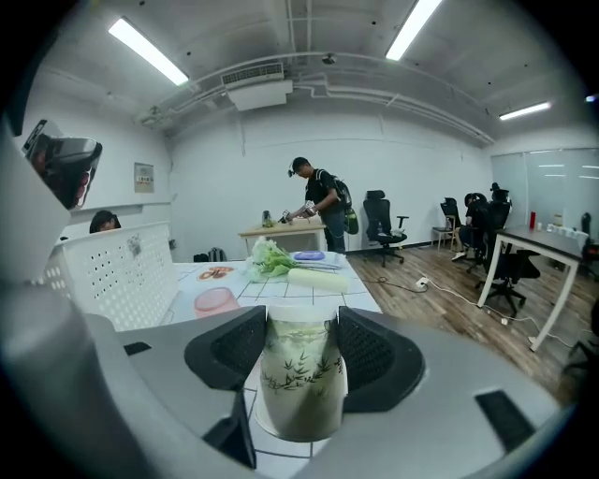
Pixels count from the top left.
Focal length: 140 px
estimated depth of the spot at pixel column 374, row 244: 2509 millimeters
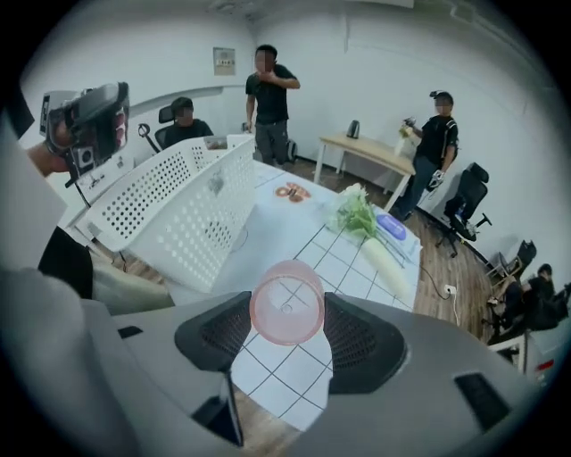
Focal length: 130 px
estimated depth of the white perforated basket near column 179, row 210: 144 millimeters
